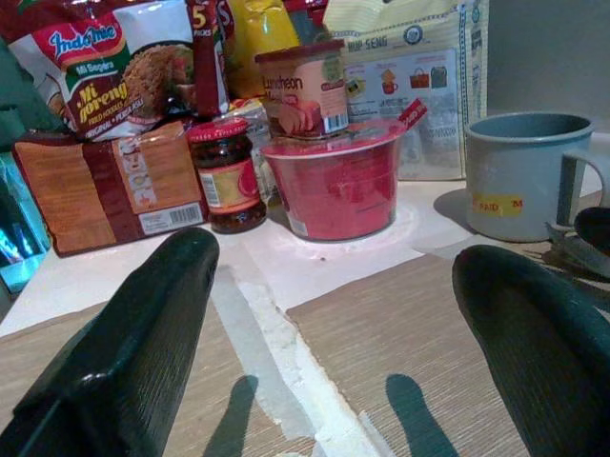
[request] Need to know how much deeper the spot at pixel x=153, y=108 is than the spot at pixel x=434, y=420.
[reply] Just about 21.4 centimeters.
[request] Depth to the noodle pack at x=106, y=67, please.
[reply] The depth is 36.1 centimeters.
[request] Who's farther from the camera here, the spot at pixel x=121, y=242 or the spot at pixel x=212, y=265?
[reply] The spot at pixel x=121, y=242 is more distant.
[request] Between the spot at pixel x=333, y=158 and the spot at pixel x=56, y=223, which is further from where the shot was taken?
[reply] The spot at pixel x=56, y=223 is farther.
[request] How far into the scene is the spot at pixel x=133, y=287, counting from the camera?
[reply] Its depth is about 7.1 centimeters.
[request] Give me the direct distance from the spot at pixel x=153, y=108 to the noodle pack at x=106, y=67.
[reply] roughly 5.3 centimeters
